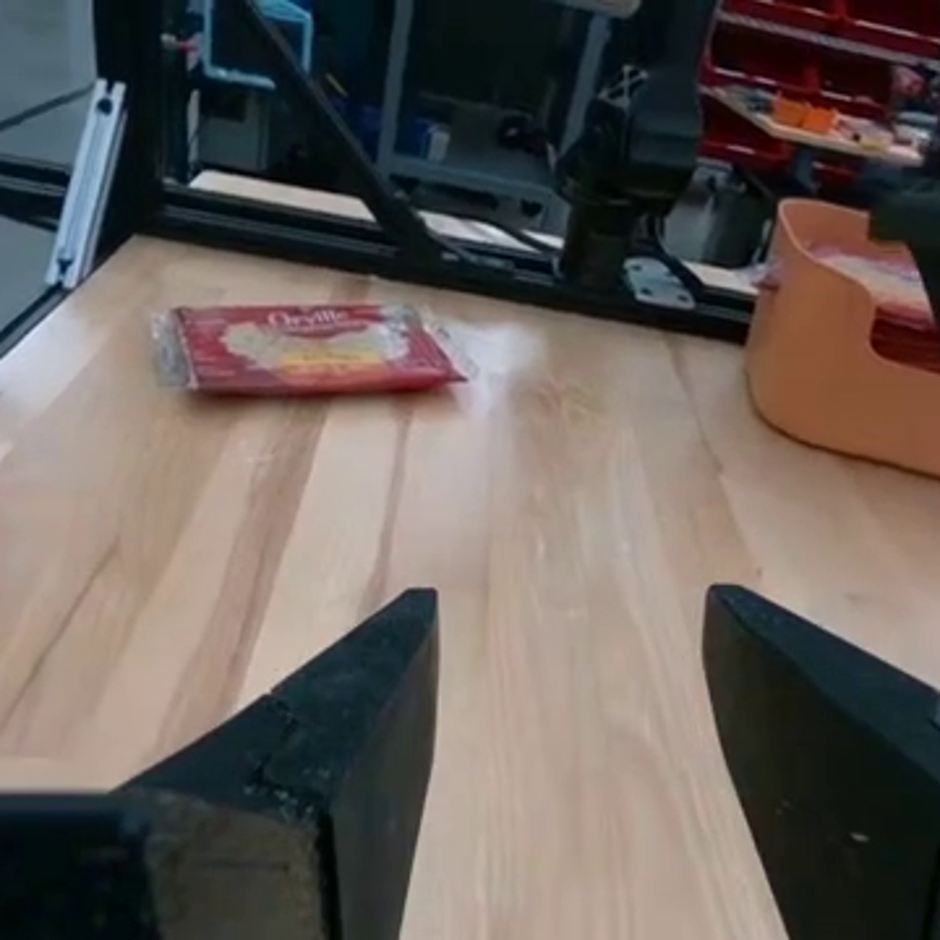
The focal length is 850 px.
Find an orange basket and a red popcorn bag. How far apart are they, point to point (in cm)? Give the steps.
Orange basket: pixel (862, 406), depth ≈ 51.7 cm
Red popcorn bag: pixel (322, 348), depth ≈ 50.1 cm
Offset in the image plane ≈ 33.0 cm
Depth offset = 51.7 - 50.1 = 1.6 cm
Straight-line distance = √(offset in the image plane² + depth offset²) = √(33.0² + 1.6²) = 33.0 cm
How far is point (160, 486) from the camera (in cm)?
39.3
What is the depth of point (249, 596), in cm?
34.7
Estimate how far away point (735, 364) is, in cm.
63.9
